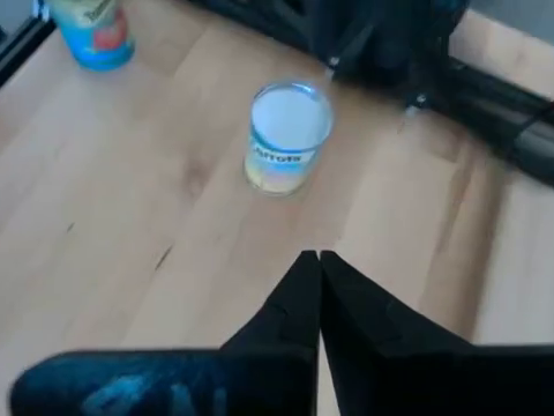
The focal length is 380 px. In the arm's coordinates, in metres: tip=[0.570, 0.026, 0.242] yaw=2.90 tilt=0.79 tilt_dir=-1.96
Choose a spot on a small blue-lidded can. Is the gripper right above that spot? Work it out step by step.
Small blue-lidded can: at (91, 19)
Where the gripper would land: (252, 338)
Gap right in the picture ~ -0.166 m
Gap up in the picture ~ 0.267 m
Picture right, in the arm's axes = (cos(yaw), sin(yaw)) = (cos(2.90), sin(2.90)) = (-0.971, 0.239)
Picture up, in the arm's axes = (-sin(yaw), cos(yaw)) = (-0.239, -0.971)
Move = gap right * picture right + gap up * picture up = -0.166 * (-0.971, 0.239) + 0.267 * (-0.239, -0.971) = (0.097, -0.299) m
Target = tip + move = (0.570, 0.026) + (0.097, -0.299) = (0.667, -0.273) m
Distance to move = sqrt(0.097**2 + (-0.299)**2) = 0.314 m
Lined up (within 0.02 m)? 0.314 >= 0.02, so no
